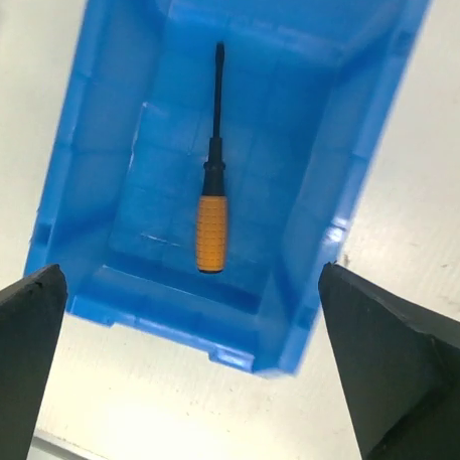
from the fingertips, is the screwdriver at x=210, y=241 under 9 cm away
no
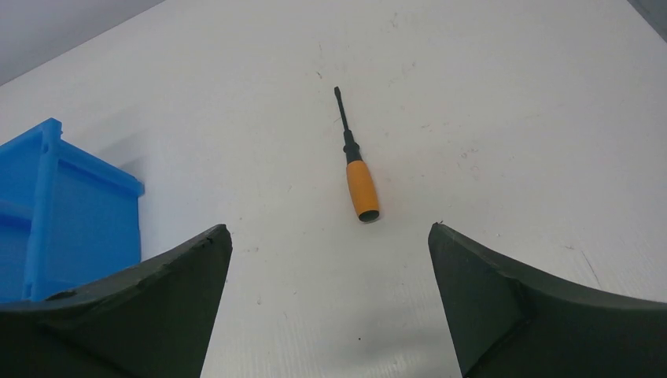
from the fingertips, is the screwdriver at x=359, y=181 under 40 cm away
yes
